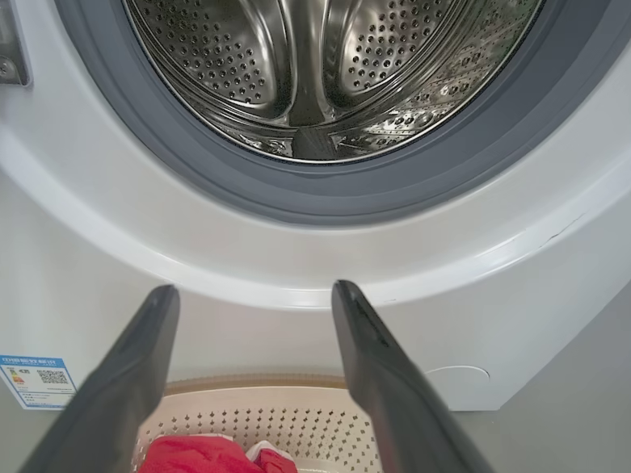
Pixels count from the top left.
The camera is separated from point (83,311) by 0.290 m.
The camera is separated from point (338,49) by 0.500 m.
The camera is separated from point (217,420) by 0.367 m.
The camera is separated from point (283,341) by 0.350 m.
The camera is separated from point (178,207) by 0.259 m.
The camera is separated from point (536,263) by 0.329 m.
